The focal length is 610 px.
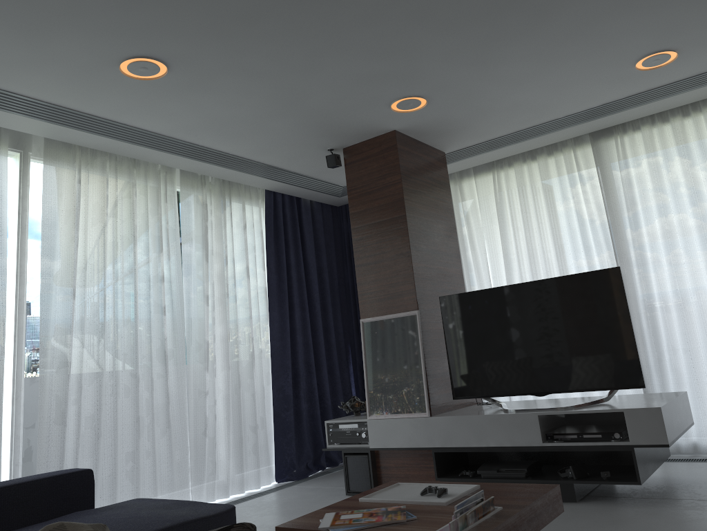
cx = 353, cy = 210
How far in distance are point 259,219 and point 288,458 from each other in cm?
209

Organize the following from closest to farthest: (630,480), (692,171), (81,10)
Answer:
(81,10)
(630,480)
(692,171)

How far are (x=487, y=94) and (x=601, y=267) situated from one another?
1902mm

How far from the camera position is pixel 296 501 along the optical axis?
4.30 meters

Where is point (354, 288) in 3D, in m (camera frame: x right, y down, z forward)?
(0.01, 0.81, 6.35)

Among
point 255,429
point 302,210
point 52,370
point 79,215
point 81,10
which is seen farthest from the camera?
point 302,210

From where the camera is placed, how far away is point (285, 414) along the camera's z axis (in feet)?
17.3

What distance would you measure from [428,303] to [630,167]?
2083 millimetres

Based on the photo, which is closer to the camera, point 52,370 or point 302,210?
point 52,370

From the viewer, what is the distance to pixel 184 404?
4.51m

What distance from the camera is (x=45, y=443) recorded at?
3.69m

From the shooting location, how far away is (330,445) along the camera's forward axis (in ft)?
14.8

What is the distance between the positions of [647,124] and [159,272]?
3991mm

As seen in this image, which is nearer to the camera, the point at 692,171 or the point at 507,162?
the point at 692,171

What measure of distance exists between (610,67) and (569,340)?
1.75 metres

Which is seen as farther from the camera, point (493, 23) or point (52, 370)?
point (52, 370)

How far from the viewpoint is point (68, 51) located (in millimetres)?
3069

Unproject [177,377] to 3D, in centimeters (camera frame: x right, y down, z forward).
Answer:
(-130, 123, 452)

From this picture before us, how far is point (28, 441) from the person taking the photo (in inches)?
150

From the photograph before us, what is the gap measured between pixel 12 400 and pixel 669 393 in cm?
411

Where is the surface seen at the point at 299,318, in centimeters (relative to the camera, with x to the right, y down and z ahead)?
(-50, 101, 574)

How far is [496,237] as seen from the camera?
560 cm

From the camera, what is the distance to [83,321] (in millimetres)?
4020
